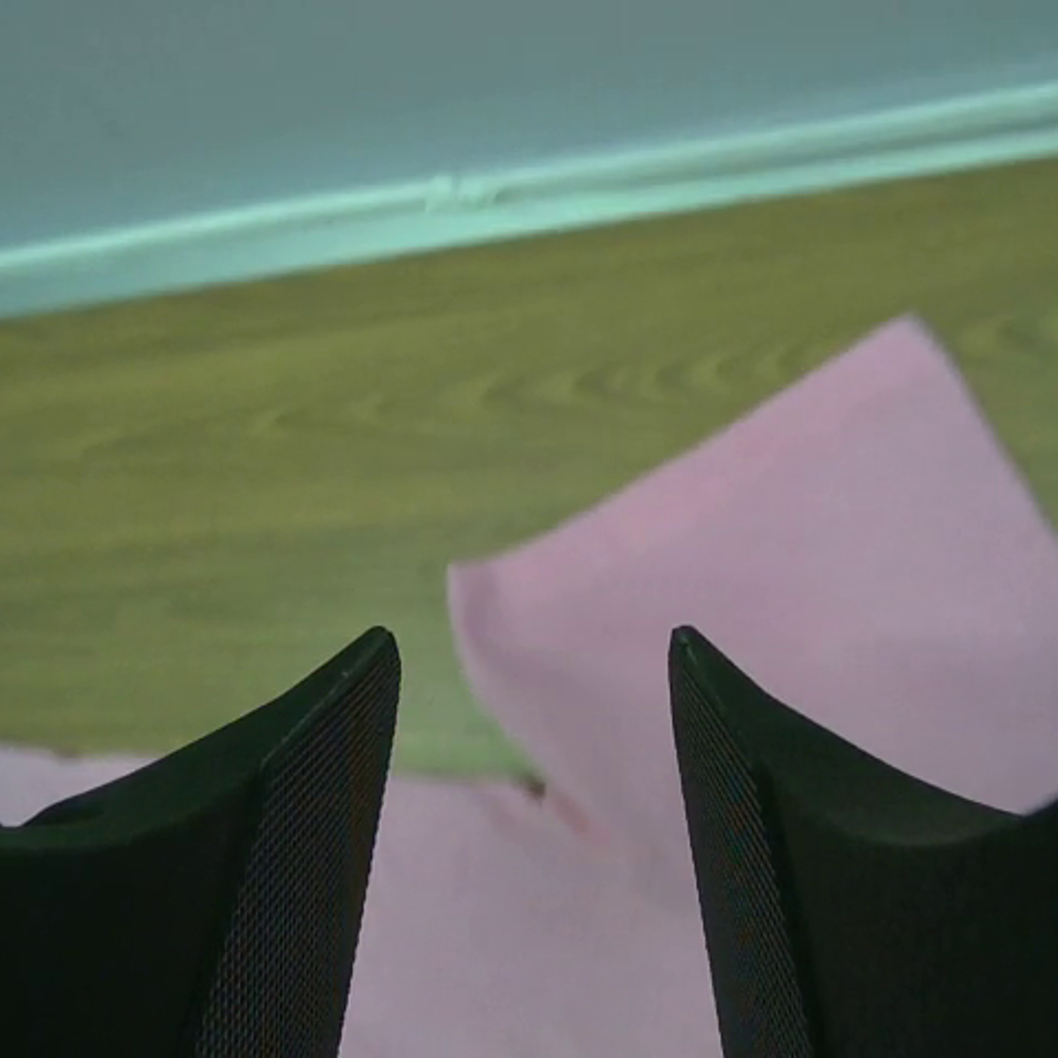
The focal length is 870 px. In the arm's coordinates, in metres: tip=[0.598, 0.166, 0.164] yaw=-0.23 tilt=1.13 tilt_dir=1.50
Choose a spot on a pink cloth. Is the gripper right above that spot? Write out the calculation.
Pink cloth: at (854, 538)
Where the gripper would land: (678, 689)
Error right in the image ≈ 0.057 m
Error up in the image ≈ 0.045 m
Image right, in the arm's axes = (cos(yaw), sin(yaw)) = (cos(-0.23), sin(-0.23)) = (0.974, -0.228)
Image up, in the arm's axes = (-sin(yaw), cos(yaw)) = (0.228, 0.974)
Move = error right × image right + error up × image up = 0.057 × (0.974, -0.228) + 0.045 × (0.228, 0.974) = (0.066, 0.031) m
New position = tip + move = (0.598, 0.166) + (0.066, 0.031) = (0.664, 0.197) m
Distance to move = √(0.066² + 0.031²) = 0.073 m
Lined up (within 0.02 m)? 0.073 ≥ 0.02, so no
